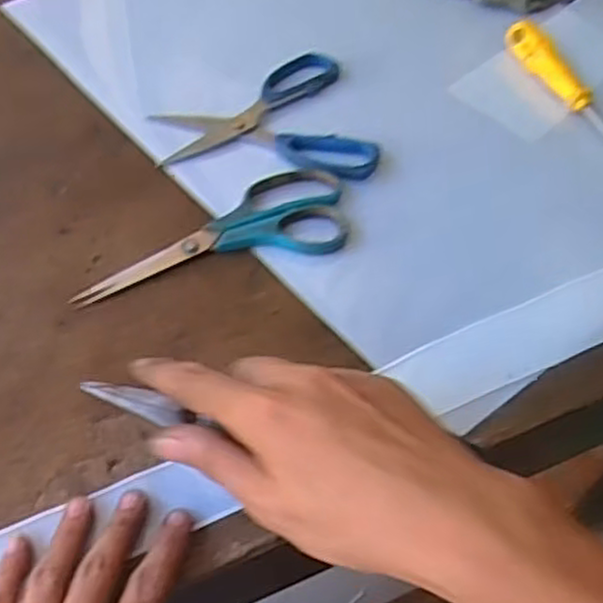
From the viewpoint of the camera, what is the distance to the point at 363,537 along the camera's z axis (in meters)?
0.277

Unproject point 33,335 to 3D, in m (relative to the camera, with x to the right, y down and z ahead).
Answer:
(-0.169, 0.021, 0.450)

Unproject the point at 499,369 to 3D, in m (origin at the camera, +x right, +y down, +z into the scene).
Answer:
(0.120, 0.043, 0.470)

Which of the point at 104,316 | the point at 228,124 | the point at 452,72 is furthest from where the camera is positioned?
the point at 452,72

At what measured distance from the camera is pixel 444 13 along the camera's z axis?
0.705 meters

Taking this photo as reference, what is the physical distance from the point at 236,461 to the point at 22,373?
0.595ft

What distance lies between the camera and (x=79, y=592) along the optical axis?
330 mm

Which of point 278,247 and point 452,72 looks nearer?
point 278,247

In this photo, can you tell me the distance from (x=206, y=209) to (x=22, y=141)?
0.524 ft

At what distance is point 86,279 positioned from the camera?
486 millimetres

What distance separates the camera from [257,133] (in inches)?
23.22

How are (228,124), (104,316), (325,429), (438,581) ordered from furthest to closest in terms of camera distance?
1. (228,124)
2. (104,316)
3. (325,429)
4. (438,581)

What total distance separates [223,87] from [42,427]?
0.333 metres

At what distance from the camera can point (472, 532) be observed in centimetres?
27.0

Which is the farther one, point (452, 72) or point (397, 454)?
point (452, 72)

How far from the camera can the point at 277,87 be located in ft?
2.025

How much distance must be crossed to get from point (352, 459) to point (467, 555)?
2.12 inches

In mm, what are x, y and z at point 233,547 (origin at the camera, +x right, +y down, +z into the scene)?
(-36, 131, 383)

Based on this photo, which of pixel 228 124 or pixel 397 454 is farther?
pixel 228 124

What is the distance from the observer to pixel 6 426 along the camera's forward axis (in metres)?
0.408

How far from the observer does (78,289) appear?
0.479 metres

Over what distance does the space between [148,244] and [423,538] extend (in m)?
0.312

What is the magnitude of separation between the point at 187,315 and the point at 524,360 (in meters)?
0.211
